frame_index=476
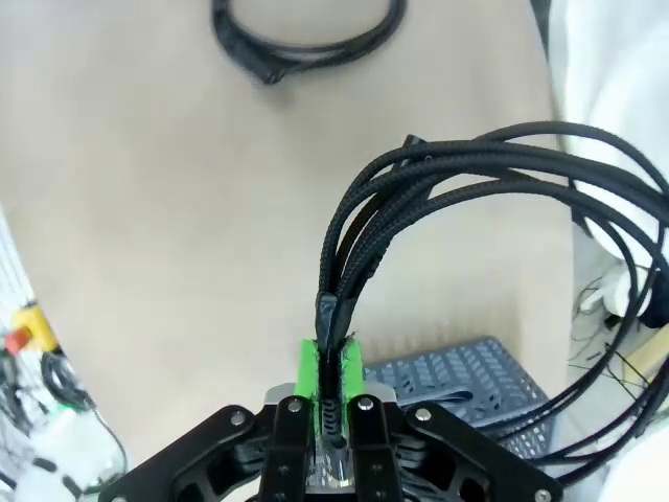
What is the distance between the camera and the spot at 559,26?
23.1 cm
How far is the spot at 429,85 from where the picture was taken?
28.7 cm
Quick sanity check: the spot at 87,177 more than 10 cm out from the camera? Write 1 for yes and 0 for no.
1
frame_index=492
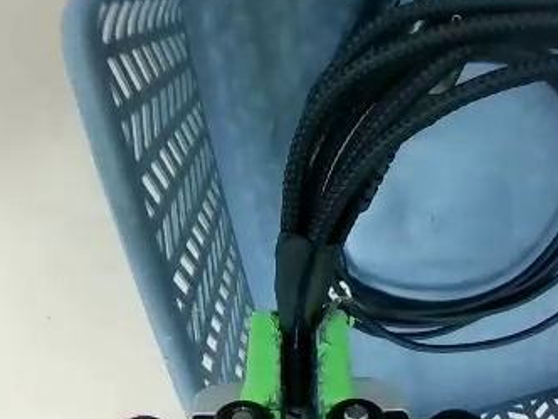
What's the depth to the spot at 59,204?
30.9 cm
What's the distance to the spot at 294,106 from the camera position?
28.2 cm
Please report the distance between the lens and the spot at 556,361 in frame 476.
38.3 cm
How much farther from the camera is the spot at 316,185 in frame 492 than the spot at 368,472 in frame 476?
6.1 cm
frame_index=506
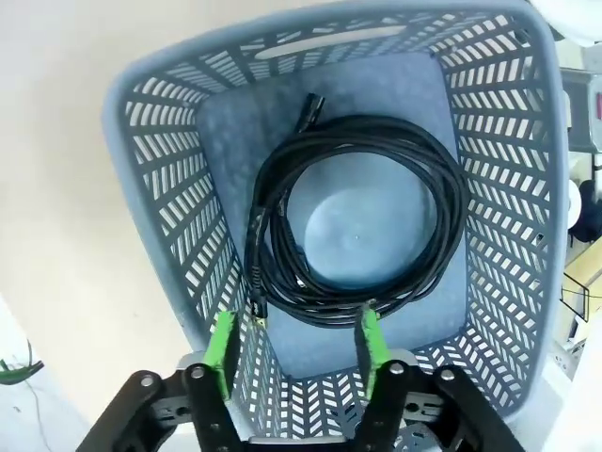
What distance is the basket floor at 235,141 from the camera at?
24.7 cm
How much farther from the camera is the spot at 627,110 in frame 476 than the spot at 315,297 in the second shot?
6.6 cm
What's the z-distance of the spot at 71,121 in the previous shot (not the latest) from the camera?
29.0 cm
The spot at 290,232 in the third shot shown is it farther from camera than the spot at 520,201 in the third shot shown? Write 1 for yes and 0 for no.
1
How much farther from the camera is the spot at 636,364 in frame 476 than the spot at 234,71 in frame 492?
96.5 cm
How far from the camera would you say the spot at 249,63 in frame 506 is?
16.5 cm
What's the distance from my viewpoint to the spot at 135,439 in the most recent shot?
7.6 cm
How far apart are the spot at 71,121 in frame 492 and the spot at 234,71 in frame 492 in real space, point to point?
8.7 cm
